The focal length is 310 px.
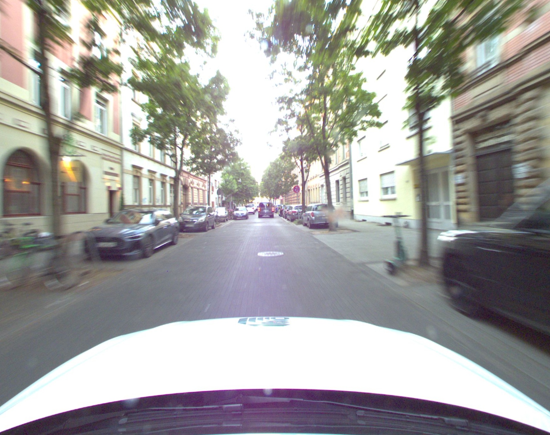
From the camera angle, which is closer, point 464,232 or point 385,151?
point 464,232

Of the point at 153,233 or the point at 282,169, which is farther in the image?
the point at 282,169

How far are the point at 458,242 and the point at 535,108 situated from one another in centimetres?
612

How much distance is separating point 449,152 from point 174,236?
10648 millimetres

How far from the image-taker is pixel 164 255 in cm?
939

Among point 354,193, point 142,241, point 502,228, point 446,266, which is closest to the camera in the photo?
point 502,228

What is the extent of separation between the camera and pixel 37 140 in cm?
1070

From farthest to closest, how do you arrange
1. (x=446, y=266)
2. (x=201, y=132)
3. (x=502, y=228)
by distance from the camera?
(x=201, y=132) > (x=446, y=266) > (x=502, y=228)

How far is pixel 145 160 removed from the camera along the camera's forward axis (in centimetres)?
2102

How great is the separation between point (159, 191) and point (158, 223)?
14.8 m

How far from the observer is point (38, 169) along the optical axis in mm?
11176

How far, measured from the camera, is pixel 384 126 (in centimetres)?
1774

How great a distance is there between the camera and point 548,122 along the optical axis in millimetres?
7604

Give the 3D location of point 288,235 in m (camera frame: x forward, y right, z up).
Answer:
(14.35, 0.53, -0.78)

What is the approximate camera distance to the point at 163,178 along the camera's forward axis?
24.9 metres

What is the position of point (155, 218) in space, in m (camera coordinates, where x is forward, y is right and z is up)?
(10.33, -4.04, -0.03)

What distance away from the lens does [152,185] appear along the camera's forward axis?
22.8 meters

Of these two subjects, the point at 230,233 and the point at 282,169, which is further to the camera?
the point at 282,169

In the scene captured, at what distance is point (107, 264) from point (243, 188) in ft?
143

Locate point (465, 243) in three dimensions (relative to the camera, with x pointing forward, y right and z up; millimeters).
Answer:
(4042, 2342, -303)

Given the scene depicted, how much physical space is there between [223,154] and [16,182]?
18.9m

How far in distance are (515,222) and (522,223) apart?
2.9 inches

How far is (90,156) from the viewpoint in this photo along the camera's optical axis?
559 inches
